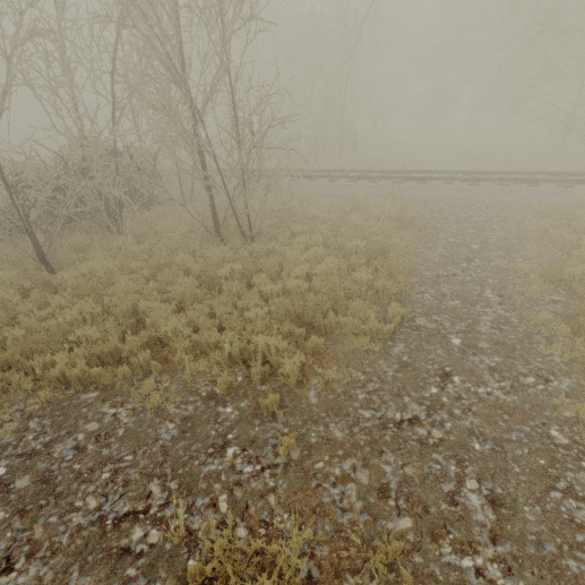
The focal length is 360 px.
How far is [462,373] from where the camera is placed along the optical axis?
5.68 m

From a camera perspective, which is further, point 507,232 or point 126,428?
point 507,232

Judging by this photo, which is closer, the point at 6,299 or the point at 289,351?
the point at 289,351

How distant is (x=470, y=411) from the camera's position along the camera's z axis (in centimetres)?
501

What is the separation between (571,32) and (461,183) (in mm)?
10073

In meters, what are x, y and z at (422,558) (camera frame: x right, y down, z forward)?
(1.27, 2.57, 3.49)

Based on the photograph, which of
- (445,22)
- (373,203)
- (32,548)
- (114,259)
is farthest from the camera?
(445,22)

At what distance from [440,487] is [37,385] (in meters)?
6.46

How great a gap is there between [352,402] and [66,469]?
3886mm

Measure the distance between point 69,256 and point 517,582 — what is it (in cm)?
1180

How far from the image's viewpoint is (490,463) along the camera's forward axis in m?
4.29

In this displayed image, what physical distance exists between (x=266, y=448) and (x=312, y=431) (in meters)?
0.66

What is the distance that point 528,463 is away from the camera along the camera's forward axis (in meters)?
4.23

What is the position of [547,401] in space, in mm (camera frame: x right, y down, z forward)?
(3633, 1545, 5033)

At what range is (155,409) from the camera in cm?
562

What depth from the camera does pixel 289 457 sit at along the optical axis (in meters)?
4.63

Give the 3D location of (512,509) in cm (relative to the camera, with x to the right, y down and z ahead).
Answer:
(234, 231, 380)

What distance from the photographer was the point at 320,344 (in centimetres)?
642

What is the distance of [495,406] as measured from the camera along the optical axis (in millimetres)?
5035

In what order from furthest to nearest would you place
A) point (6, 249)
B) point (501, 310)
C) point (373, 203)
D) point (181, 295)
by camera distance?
point (373, 203)
point (6, 249)
point (181, 295)
point (501, 310)

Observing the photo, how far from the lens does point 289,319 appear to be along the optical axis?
6858mm

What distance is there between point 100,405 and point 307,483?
3537 mm

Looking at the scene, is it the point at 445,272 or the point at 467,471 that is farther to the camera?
the point at 445,272
